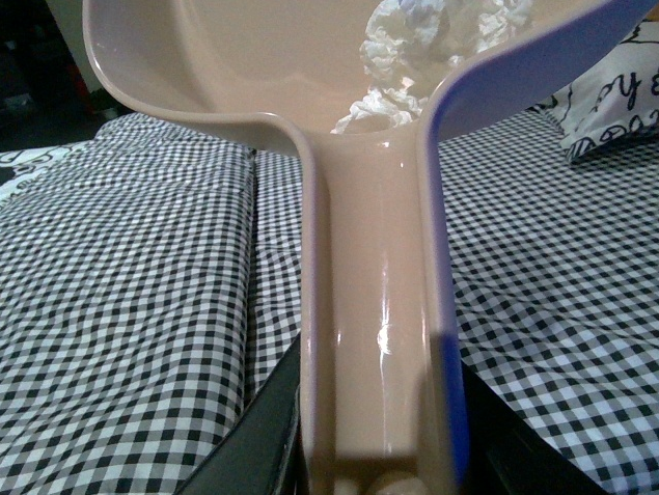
estimated depth of the surface at (20, 277)	23 inches
the surface at (630, 400) distance from lens	15 inches
the surface at (20, 277) distance from the surface at (630, 400)	30 inches
shallower of the surface at (204, 18) and the surface at (234, 301)	The surface at (204, 18)
3D dist the surface at (234, 301) to the surface at (401, 325)	19 inches
the surface at (410, 464) vs the surface at (611, 35) closest	The surface at (410, 464)
distance between the surface at (204, 18) and the surface at (410, 464)	9 inches
